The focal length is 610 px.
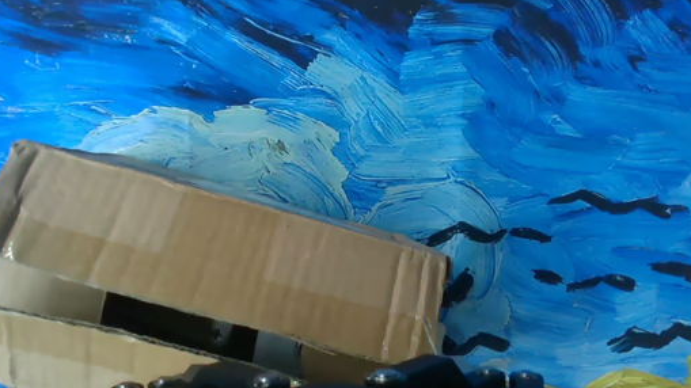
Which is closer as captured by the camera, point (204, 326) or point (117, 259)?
point (117, 259)

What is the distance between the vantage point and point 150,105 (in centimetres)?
41.9

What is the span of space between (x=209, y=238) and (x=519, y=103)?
0.251 metres

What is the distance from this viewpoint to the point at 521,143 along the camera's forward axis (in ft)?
1.400

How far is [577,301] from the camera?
42.8cm

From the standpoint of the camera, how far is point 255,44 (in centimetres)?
42.1

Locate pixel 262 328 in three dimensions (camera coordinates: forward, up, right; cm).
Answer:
(25.7, -5.7, -3.5)

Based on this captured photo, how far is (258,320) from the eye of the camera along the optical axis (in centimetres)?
25.8

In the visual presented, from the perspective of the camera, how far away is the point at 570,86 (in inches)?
16.84

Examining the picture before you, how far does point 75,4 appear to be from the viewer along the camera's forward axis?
0.417 meters

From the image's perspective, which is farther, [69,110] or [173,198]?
[69,110]

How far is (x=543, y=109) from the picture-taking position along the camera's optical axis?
42.7 centimetres

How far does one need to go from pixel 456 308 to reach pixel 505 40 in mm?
188

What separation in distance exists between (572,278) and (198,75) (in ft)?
0.960

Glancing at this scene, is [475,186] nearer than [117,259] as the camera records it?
No

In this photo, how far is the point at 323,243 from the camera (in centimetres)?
28.0

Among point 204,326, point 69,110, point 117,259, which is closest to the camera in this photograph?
point 117,259

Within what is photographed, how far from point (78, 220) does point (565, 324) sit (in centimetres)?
32.2

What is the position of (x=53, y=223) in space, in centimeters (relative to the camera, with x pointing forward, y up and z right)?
(26.4, -1.3, -12.5)

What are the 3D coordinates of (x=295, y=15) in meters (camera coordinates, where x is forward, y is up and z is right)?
(0.422, 0.123, -0.034)

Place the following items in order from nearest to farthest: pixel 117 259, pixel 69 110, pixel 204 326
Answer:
pixel 117 259, pixel 204 326, pixel 69 110

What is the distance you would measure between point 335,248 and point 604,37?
0.891 feet

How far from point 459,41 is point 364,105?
0.259 feet
